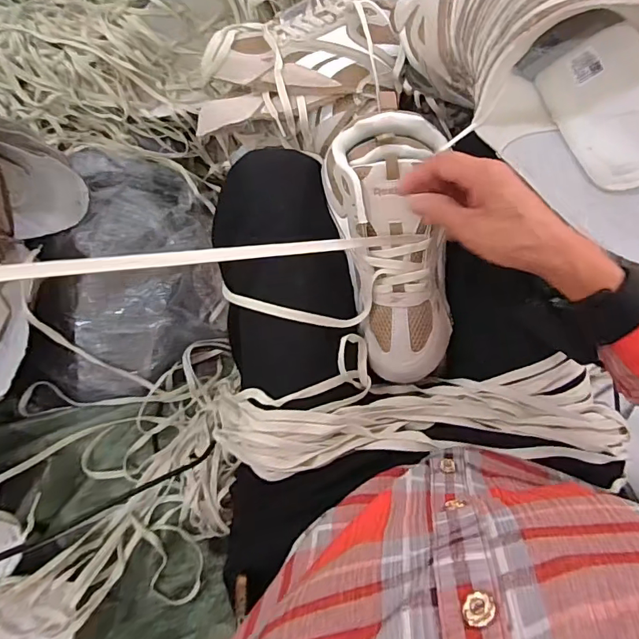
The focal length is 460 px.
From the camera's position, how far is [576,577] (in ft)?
0.596

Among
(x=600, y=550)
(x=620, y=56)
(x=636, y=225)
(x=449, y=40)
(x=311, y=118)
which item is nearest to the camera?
(x=600, y=550)

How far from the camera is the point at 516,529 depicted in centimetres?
21.3

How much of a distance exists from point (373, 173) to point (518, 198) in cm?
14.1

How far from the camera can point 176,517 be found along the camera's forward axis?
68.4 centimetres

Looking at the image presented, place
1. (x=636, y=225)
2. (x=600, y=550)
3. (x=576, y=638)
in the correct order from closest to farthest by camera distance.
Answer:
(x=576, y=638) < (x=600, y=550) < (x=636, y=225)

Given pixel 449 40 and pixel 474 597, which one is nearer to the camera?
pixel 474 597

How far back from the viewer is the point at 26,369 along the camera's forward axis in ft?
2.298

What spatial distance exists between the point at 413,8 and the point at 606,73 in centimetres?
21.9

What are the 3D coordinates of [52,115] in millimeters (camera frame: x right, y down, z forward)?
(-394, -319, 729)

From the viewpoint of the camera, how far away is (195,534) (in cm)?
69.1

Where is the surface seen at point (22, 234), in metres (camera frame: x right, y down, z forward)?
(-0.375, -0.123, 0.663)

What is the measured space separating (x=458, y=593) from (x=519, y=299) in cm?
24.9

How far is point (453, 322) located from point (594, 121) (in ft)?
0.733

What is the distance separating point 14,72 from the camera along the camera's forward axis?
70.9 cm

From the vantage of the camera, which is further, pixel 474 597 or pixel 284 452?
pixel 284 452

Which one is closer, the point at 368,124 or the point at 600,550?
the point at 600,550

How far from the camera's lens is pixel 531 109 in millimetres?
370

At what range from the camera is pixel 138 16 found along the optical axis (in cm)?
67.2

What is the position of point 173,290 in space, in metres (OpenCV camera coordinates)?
(-0.194, -0.051, 0.689)

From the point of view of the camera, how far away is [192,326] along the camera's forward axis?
707 millimetres

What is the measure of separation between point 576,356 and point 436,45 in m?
0.332

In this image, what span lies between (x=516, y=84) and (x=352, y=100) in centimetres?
17.2
